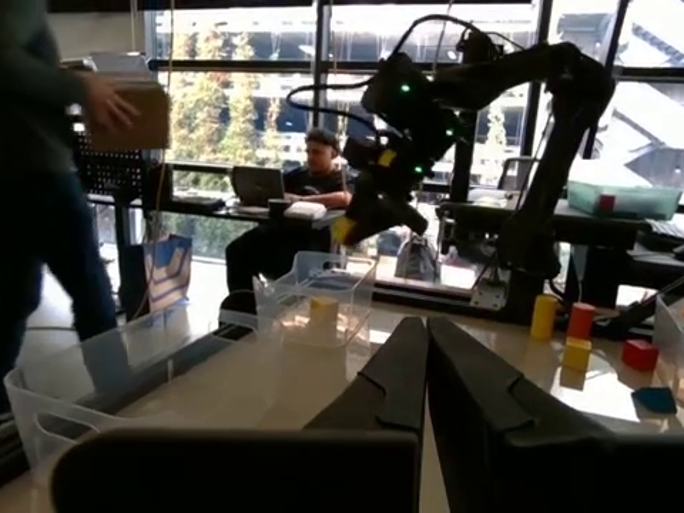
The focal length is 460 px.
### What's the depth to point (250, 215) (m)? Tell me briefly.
Looking through the camera, point (250, 215) is about 2.16 m away.

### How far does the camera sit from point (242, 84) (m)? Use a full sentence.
From the viewpoint of this photo, point (242, 84) is 3.45 m away.

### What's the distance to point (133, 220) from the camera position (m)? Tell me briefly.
Point (133, 220) appears at a camera distance of 2.64 m.

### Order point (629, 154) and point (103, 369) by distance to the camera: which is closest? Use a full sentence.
In this photo, of point (629, 154) and point (103, 369), the one closer to the camera is point (103, 369).

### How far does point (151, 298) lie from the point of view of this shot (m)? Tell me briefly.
The camera's distance to point (151, 298) comes out to 2.78 m.

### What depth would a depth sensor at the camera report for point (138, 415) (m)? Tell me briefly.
The photo places point (138, 415) at a depth of 0.44 m.

